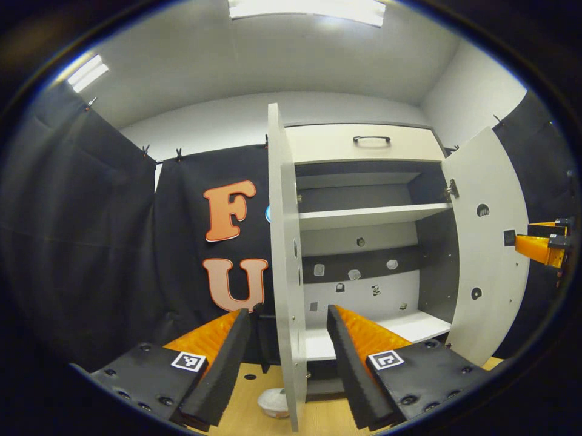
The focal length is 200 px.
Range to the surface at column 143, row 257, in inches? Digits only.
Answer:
12.8
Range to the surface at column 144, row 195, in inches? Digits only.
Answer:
14.6
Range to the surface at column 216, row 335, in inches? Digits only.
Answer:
3.3
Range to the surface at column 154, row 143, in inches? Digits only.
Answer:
37.1
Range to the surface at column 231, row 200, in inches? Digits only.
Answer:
17.4
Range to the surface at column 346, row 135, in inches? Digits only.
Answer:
9.6
